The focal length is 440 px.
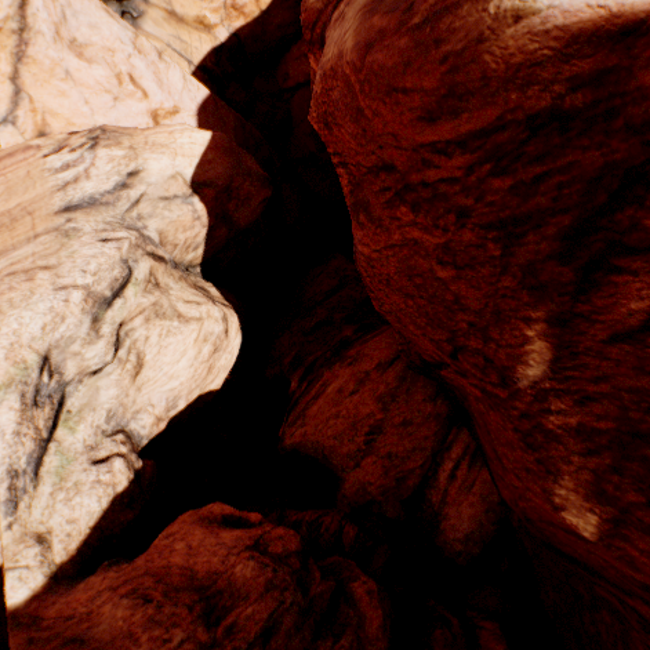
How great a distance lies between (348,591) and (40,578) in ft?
16.0

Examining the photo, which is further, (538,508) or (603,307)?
(538,508)

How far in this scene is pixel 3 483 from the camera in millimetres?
6755

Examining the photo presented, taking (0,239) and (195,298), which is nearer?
(0,239)

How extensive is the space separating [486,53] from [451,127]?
966mm

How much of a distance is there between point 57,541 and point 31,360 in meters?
2.98

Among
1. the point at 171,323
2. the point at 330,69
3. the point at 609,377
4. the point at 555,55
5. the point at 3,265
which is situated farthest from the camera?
the point at 171,323

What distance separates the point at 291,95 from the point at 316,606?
75.3 feet

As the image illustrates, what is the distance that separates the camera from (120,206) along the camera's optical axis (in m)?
9.22

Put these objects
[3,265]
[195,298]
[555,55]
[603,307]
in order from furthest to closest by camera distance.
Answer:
[195,298] > [3,265] > [603,307] > [555,55]

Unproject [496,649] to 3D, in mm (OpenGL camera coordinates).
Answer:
(2958, -5687, -8869)

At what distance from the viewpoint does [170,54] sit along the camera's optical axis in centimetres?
1943

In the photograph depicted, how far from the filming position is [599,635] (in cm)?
809

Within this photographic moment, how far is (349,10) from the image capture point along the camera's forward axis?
6.74 metres

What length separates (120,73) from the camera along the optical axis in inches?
487

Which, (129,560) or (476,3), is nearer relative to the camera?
(476,3)

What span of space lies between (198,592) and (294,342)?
9470 mm

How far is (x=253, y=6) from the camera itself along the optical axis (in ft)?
67.4

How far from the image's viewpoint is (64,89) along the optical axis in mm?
11306

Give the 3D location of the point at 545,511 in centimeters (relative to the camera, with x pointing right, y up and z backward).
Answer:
(294, -247, -666)

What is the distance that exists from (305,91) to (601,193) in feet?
71.8

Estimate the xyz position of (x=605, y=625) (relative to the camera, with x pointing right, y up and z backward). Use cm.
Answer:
(427, -459, -788)

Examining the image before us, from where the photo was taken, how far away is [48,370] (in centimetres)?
766
